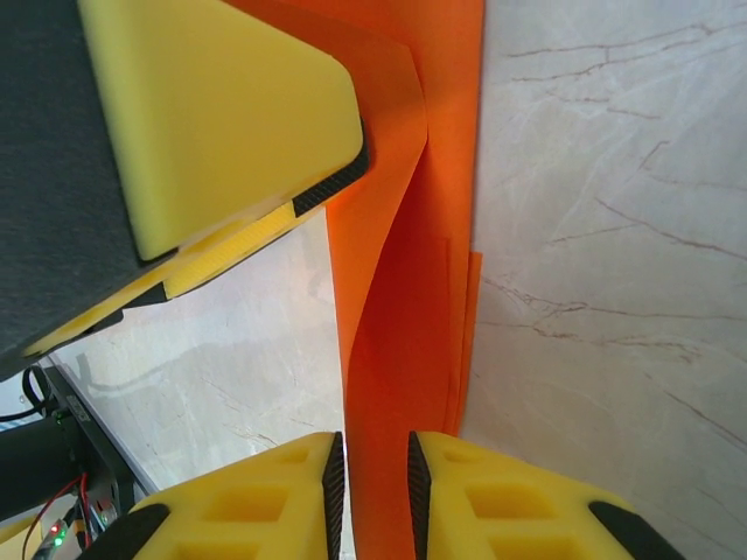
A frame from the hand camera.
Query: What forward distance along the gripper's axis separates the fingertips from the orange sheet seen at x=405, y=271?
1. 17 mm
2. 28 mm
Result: 2.
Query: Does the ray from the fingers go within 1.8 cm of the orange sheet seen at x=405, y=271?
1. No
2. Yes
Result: 1.
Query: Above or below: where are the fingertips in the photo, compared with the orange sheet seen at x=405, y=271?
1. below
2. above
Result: 1.
